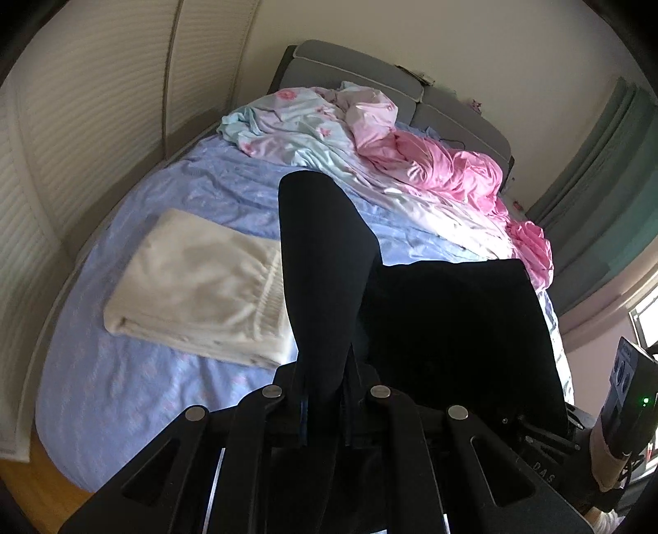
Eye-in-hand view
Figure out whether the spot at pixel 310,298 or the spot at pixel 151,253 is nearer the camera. the spot at pixel 310,298
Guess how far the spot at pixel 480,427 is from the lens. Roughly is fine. 58 millimetres
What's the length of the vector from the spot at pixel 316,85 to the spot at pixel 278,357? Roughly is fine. 1530 millimetres
